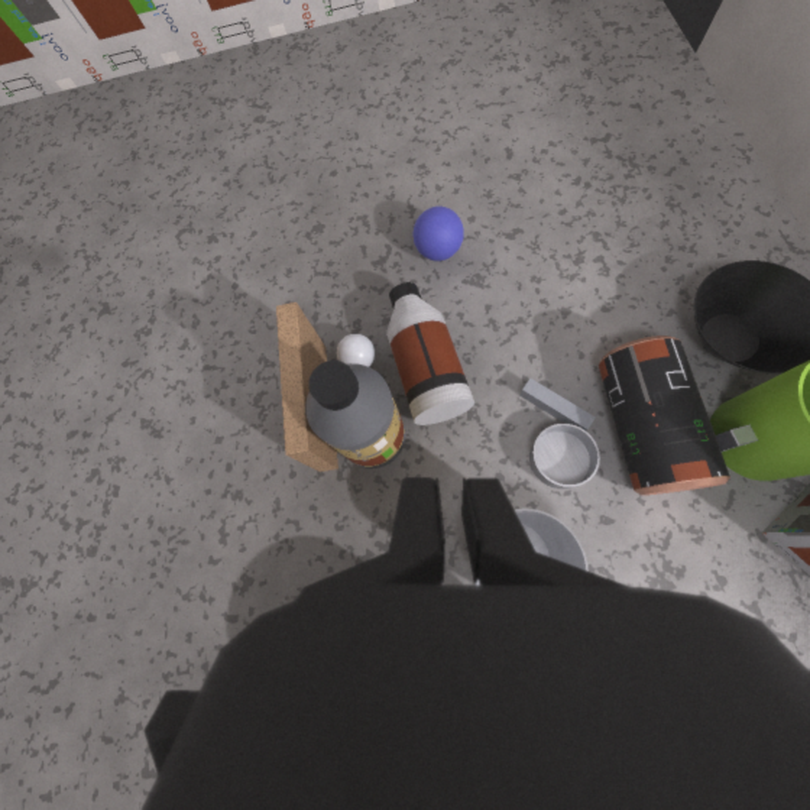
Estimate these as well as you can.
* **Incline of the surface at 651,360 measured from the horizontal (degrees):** 14
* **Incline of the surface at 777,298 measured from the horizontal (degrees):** 56
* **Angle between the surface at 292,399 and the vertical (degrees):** 90
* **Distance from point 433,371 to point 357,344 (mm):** 83
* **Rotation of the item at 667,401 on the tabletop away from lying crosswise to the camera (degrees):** 83
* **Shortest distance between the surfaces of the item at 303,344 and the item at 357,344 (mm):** 15
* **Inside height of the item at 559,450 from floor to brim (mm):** 19
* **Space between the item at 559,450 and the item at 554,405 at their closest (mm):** 5
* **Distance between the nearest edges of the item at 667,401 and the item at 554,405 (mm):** 13
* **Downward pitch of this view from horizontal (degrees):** 72
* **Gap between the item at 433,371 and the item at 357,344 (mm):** 17
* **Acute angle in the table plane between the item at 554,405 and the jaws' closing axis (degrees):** 36
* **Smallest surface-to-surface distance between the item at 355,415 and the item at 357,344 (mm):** 31
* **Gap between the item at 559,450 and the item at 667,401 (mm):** 19
